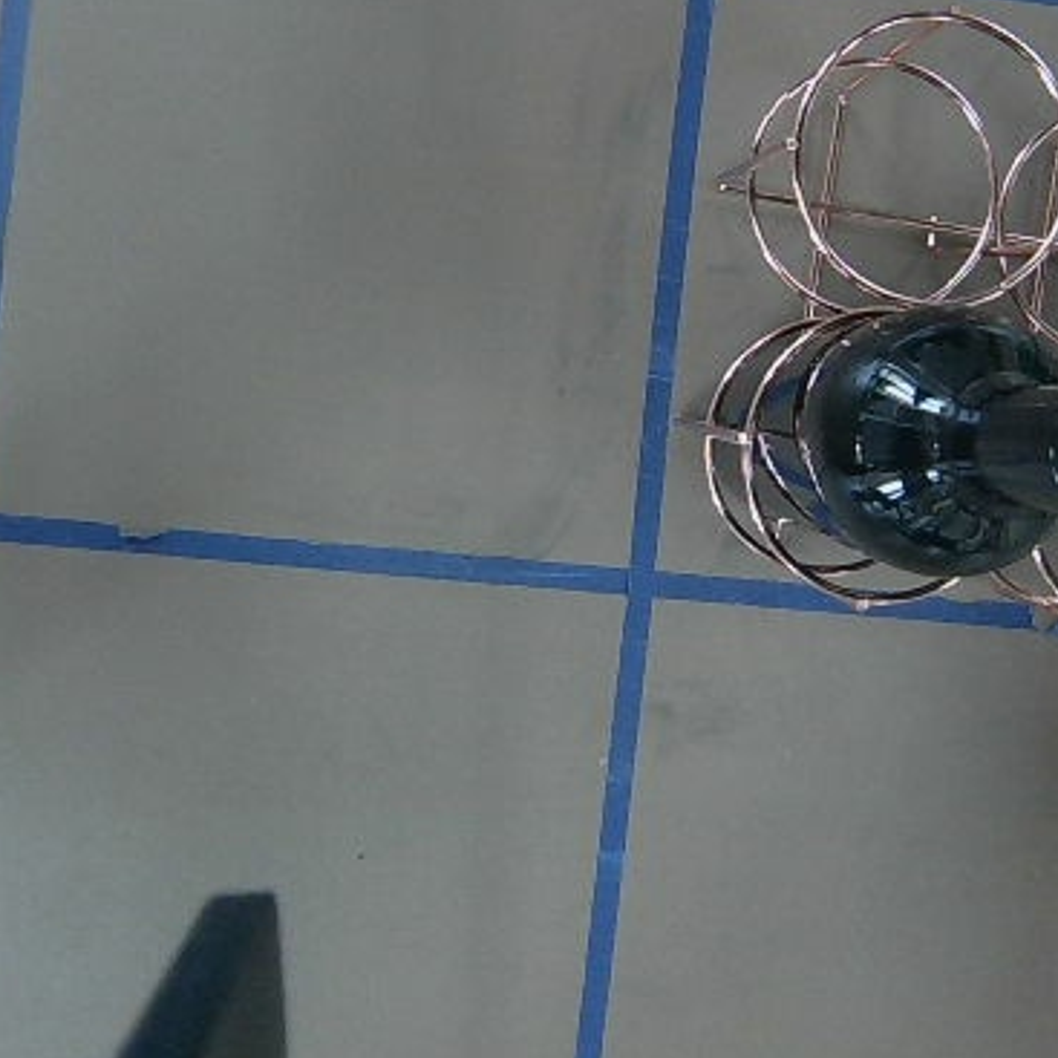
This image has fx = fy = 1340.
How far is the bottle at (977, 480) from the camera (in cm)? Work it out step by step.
Actual size ≈ 6.5 cm
Edge pixels: (946, 574), (1026, 333)
Apparent size = √((1026 - 946)² + (574 - 333)²) = 254 px
Depth = focal length × actual size / apparent size = 1340 × 6.5 / 254 = 34.3 cm
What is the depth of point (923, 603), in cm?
51.3
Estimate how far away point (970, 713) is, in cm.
51.6
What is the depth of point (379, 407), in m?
0.490
